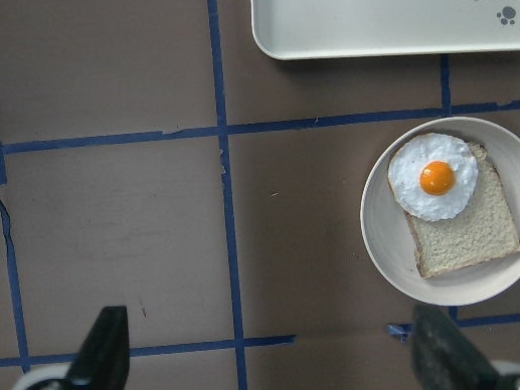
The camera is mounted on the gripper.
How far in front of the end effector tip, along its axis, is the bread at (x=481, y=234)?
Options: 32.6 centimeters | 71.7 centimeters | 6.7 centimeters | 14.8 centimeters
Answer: 32.6 centimeters
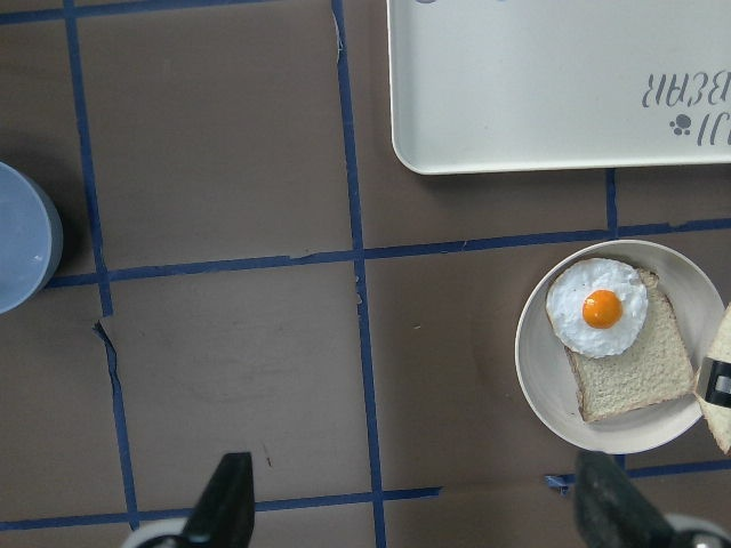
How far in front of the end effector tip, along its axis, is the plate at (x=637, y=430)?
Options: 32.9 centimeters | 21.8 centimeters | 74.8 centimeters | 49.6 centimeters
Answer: 32.9 centimeters
